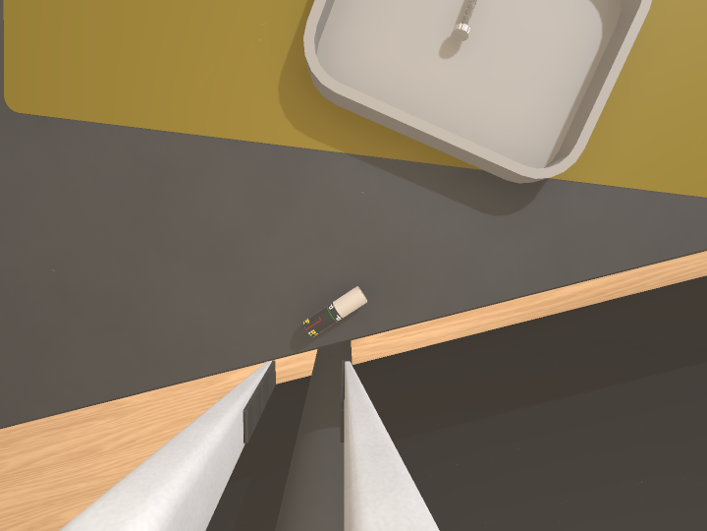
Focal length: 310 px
farther from viewpoint the spot at pixel [701, 393] vs the battery near [335, 312]: spot at pixel [701, 393]
the tray near [479, 83] z distance from camera (mm): 226
lens-to-spot at pixel [453, 313] distance (mm): 247
greater camera distance (the bolt near [462, 29], the spot at pixel [654, 486]): spot at pixel [654, 486]
the spot at pixel [10, 477] distance from viewpoint (mm): 949
